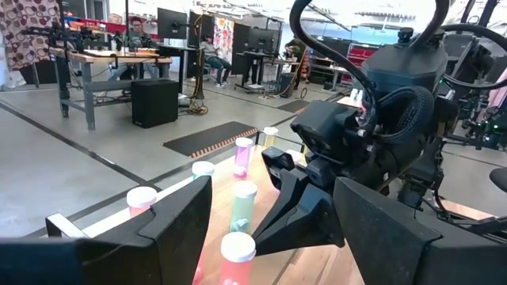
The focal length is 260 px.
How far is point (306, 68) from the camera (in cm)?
586.0
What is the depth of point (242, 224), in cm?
28.8
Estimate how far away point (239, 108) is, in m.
4.708
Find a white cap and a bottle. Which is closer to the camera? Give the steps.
White cap: at (238, 242), depth ≈ 20.2 cm
Bottle: at (245, 187), depth ≈ 28.4 cm
Depths: 20.2 < 28.4
Answer: white cap
